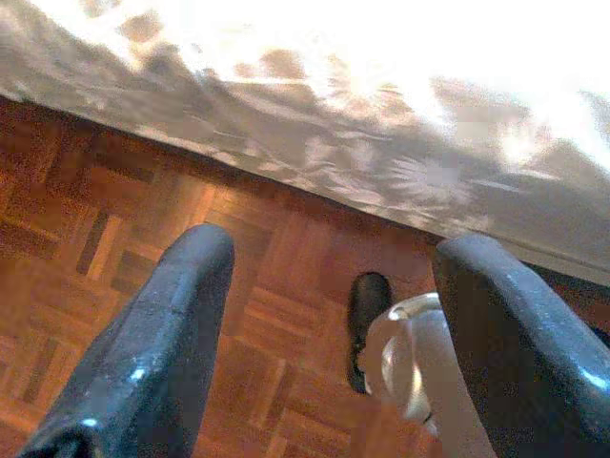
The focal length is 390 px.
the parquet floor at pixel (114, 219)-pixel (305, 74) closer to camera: pixel (305, 74)
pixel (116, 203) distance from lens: 714 mm
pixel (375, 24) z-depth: 250 mm
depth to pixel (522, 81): 241 mm
